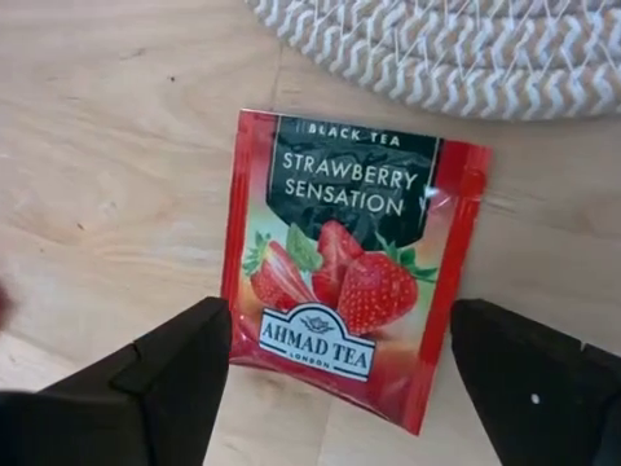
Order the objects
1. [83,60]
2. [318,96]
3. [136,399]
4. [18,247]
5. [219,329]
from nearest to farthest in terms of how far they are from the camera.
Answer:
1. [136,399]
2. [219,329]
3. [318,96]
4. [83,60]
5. [18,247]

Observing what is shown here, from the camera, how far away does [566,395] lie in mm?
66

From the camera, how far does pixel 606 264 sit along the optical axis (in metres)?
0.097

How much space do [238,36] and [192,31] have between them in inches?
0.63

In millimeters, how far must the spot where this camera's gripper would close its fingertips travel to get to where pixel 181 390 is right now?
50

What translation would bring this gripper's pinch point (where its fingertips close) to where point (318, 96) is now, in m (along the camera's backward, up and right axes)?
(-0.005, 0.056, -0.007)

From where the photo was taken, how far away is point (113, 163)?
0.141 metres

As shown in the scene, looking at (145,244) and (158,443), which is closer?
(158,443)

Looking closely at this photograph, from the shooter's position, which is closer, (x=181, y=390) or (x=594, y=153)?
(x=181, y=390)

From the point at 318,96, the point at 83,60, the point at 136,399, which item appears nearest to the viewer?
the point at 136,399

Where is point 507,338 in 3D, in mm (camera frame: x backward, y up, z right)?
(-81, -21, 38)

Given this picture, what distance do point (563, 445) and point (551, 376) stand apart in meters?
0.011

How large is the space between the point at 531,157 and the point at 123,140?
122mm

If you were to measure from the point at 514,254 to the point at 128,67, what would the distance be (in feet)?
0.417

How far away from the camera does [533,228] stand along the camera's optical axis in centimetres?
9.9

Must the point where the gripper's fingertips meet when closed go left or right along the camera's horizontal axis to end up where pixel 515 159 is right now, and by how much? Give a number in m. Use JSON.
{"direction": "right", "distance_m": 0.039}

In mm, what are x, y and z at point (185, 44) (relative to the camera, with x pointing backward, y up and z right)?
(-125, 57, -38)

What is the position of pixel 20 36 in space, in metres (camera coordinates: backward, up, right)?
(-0.145, 0.070, -0.104)

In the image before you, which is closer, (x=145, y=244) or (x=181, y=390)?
(x=181, y=390)

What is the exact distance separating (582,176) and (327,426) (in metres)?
0.101

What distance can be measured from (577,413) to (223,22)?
12.5 centimetres

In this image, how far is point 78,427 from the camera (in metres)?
0.043

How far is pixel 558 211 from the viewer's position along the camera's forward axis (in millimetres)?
97

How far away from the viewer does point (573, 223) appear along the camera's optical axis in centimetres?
9.7

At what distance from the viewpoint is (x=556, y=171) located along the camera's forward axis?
0.096 metres

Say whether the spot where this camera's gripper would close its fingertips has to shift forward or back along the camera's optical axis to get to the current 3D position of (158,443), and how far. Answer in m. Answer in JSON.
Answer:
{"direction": "back", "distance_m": 0.047}

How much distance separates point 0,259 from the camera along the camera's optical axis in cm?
16.4
